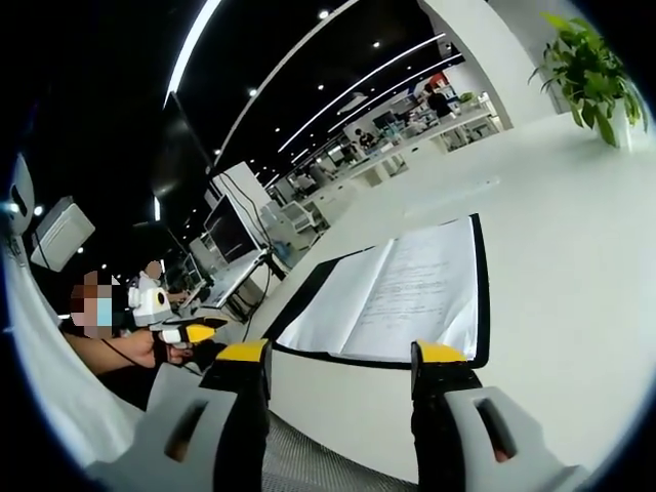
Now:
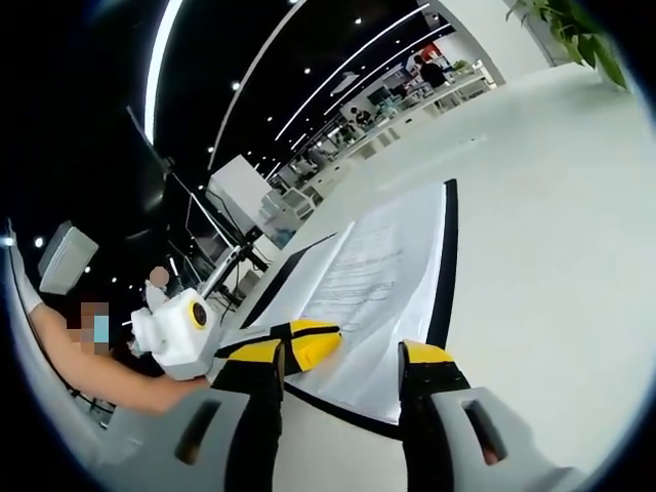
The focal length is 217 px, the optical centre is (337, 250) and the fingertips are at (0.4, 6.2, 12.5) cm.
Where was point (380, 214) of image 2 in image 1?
[420, 235]
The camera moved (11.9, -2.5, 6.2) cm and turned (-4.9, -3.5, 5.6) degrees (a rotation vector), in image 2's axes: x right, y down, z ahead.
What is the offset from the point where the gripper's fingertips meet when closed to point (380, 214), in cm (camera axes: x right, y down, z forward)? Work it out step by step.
Match in image 1: (420, 235)
Lens distortion: too large to triangulate
Depth ≈ 34.6 cm
Right of the camera ≈ 7.1 cm
Down from the camera ≈ -5.9 cm
From the fingertips = (right, down, depth) - fingertips = (7.1, -5.9, 34.6) - (0.4, 6.2, 12.5) = (6.7, -12.1, 22.1) cm
Would closing now pinch that exact spot? no
